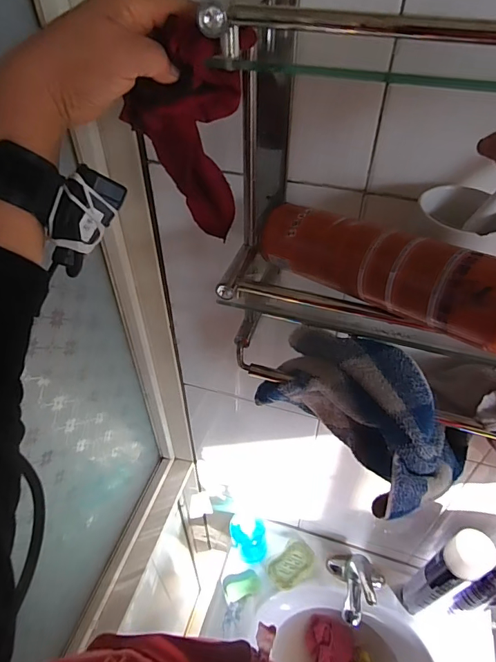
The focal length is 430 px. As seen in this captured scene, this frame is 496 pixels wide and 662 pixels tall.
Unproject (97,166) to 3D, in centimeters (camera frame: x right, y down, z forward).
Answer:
(-16.9, -18.4, 47.9)

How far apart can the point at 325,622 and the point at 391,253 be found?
0.95 m

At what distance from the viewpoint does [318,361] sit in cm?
47.0

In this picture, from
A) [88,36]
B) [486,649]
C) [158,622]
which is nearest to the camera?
[88,36]

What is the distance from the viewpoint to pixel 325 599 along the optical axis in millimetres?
884

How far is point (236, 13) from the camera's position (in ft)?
0.86

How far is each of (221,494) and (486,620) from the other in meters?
0.60

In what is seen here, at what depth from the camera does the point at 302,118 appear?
0.40 m

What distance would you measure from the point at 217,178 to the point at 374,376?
0.800 ft

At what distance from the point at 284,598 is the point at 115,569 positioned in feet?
1.21

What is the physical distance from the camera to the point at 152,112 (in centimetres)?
32.6

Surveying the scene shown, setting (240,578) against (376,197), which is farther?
(240,578)

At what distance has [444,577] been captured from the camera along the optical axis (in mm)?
730

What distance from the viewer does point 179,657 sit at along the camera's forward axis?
0.893ft

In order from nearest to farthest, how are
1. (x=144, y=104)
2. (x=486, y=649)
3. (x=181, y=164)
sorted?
(x=144, y=104)
(x=181, y=164)
(x=486, y=649)

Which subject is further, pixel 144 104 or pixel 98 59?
pixel 144 104

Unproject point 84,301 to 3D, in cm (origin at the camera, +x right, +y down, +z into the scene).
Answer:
(-20.8, -3.7, 54.6)

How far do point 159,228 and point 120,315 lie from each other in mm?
154

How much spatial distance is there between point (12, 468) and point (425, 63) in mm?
436

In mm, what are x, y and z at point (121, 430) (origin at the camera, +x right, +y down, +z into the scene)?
(-210, 165, 715)

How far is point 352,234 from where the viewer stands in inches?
14.39

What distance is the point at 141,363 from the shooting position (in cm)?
70.0
